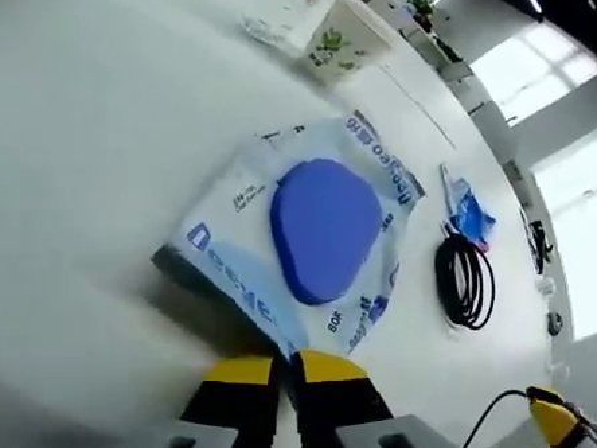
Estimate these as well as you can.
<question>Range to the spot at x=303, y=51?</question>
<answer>~9.8 inches</answer>
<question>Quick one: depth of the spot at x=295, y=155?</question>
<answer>~6.9 inches</answer>
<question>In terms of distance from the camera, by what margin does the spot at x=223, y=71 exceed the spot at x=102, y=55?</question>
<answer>~2.3 inches</answer>
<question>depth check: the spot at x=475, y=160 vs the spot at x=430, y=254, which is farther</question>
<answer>the spot at x=475, y=160</answer>
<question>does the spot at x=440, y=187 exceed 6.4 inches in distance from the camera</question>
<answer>yes</answer>
